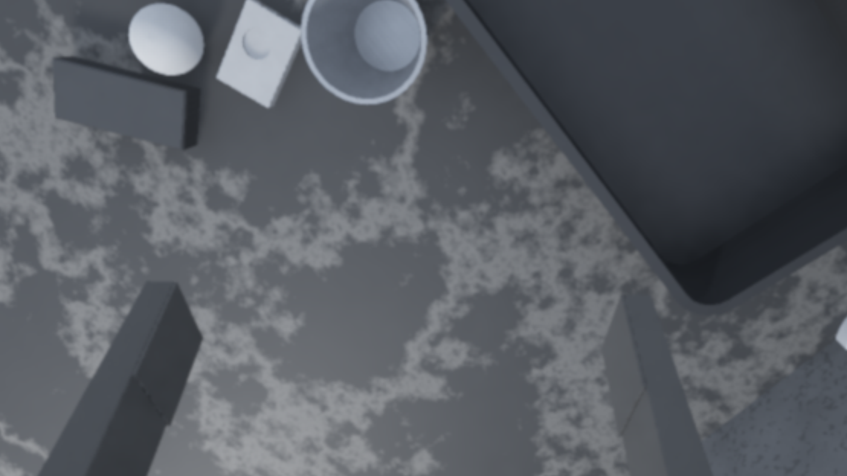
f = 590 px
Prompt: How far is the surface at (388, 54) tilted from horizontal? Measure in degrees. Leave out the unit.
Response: 0

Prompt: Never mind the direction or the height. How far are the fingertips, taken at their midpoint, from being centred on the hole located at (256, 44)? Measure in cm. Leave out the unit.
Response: 17

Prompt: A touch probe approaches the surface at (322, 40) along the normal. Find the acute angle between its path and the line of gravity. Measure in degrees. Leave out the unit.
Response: 81

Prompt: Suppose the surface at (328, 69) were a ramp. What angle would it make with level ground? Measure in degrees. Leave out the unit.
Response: 81

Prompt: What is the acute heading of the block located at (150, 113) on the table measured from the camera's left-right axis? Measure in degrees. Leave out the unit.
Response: 12

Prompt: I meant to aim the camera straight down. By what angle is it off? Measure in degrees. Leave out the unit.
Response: 22

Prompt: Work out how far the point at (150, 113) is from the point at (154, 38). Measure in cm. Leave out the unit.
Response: 7

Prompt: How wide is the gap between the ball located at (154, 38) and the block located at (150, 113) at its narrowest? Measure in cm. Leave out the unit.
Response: 1

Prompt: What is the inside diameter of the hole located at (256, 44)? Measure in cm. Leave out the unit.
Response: 2

